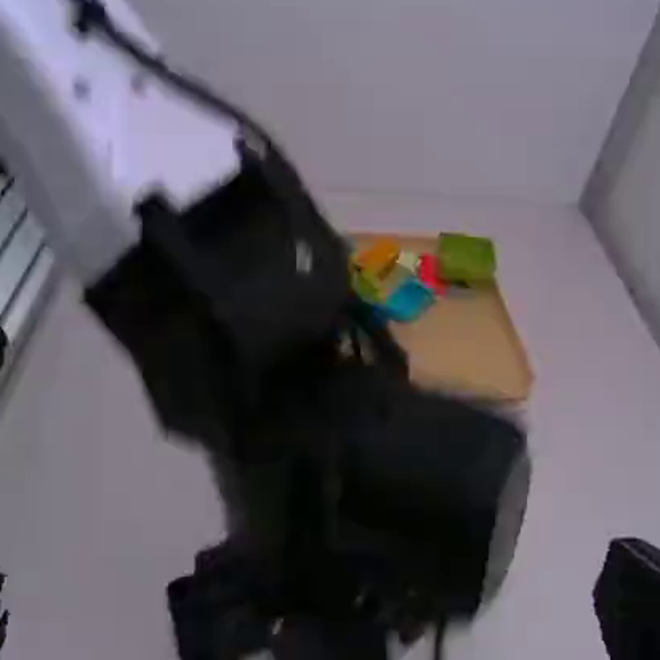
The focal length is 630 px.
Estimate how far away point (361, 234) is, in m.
0.808
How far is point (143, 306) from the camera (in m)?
0.202
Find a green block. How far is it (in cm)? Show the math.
Pixel: (465, 255)
Endpoints: (439, 257), (495, 257)
Apparent size = 495 − 439 = 56 px
Physical size ≈ 6.4 cm
Depth = focal length × physical size ÷ apparent size = 630 × 6.4 ÷ 56 = 72.0 cm
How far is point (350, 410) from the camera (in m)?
0.208
